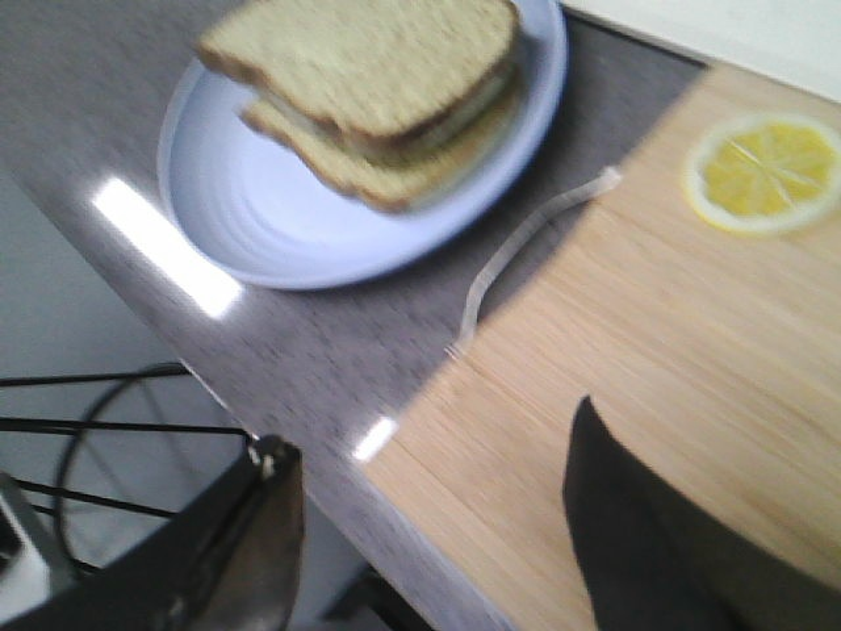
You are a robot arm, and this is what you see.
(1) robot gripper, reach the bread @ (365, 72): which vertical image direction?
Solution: Up
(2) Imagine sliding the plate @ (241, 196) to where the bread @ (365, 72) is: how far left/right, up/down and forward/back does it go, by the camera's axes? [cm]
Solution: Right 7.7 centimeters, then up 4.5 centimeters, then back 7.2 centimeters
